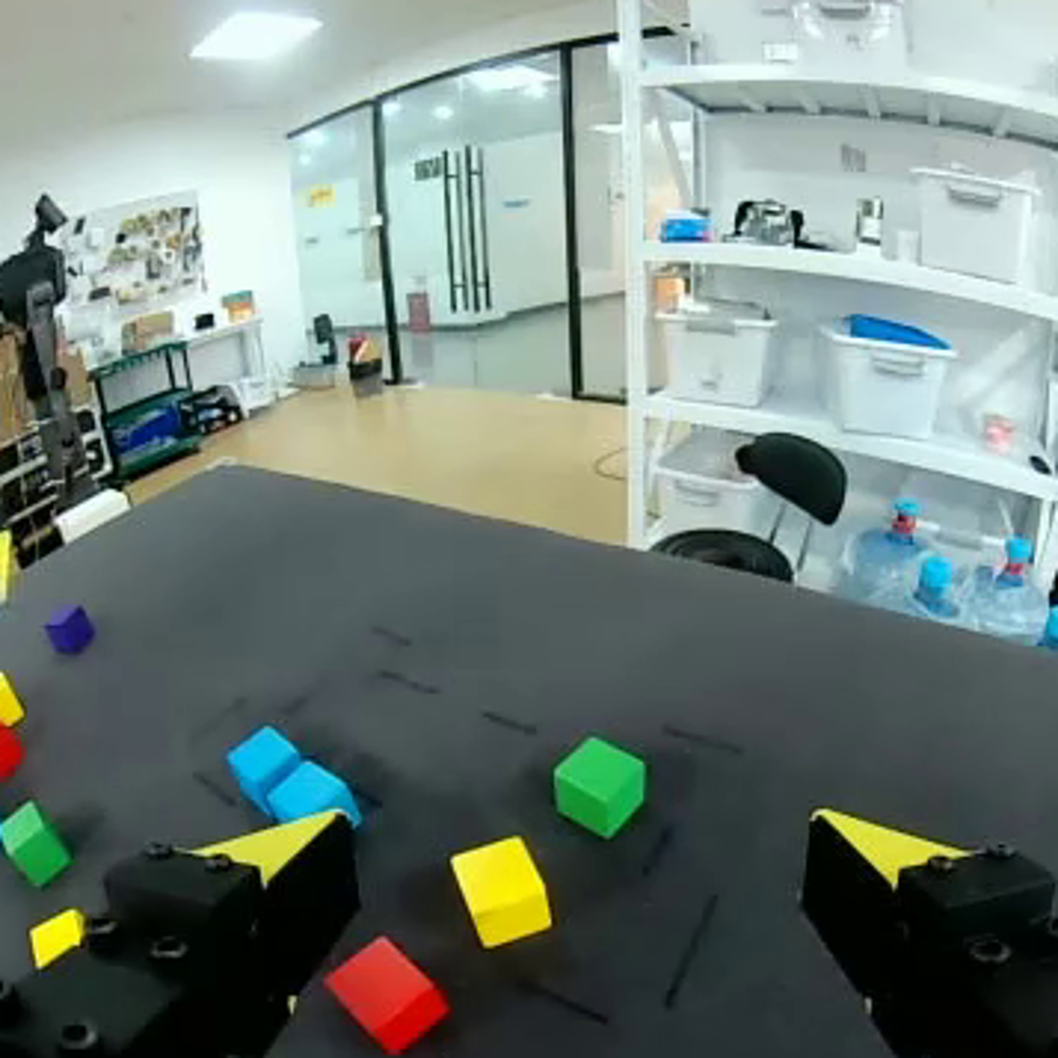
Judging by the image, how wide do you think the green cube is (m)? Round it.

approximately 0.04 meters

